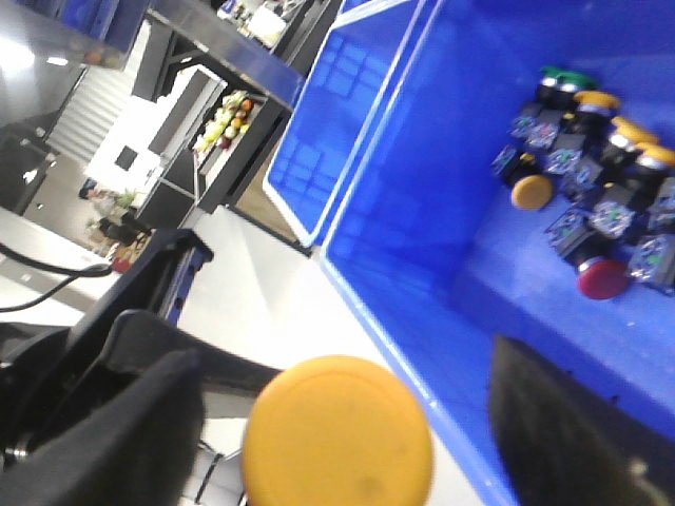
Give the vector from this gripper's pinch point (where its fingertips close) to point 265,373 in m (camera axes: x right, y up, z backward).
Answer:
(-0.025, -0.011, -0.050)

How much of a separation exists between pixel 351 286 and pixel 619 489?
1.360ft

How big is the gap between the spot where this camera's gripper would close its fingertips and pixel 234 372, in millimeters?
60

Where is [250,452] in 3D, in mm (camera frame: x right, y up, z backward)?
(-18, -42, -103)

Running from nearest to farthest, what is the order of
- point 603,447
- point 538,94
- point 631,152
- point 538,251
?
point 603,447 < point 631,152 < point 538,251 < point 538,94

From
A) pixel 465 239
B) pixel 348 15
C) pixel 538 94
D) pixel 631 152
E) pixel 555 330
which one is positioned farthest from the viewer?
pixel 348 15

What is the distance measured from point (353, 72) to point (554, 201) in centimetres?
54.3

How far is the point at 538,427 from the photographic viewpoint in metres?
0.093

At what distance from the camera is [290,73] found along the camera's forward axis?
0.969 meters

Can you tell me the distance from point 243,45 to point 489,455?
0.845 metres

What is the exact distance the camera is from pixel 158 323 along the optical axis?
16.9cm

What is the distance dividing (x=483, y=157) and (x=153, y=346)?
48.1 cm

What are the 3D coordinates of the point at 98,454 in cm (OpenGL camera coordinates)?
(-3.5, -3.0, -7.4)

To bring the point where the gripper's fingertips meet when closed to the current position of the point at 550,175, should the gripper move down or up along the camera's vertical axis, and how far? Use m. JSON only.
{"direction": "up", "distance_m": 0.098}

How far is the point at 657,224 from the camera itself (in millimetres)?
372

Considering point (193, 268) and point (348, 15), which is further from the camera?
point (348, 15)

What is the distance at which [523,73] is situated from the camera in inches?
22.10

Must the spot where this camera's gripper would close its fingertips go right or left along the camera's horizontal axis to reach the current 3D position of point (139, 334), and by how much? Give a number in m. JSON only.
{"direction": "left", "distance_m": 0.065}

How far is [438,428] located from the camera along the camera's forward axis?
29.6cm

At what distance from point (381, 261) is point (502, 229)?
0.448 feet

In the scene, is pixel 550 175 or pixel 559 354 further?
pixel 550 175

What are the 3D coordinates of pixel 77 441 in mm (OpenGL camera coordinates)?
(-40, -30, -79)

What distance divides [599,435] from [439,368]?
0.301 metres

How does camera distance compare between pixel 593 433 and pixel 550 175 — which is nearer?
pixel 593 433

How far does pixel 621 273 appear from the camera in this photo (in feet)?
1.318

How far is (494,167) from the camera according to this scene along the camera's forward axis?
576mm

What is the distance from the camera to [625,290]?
0.407 m
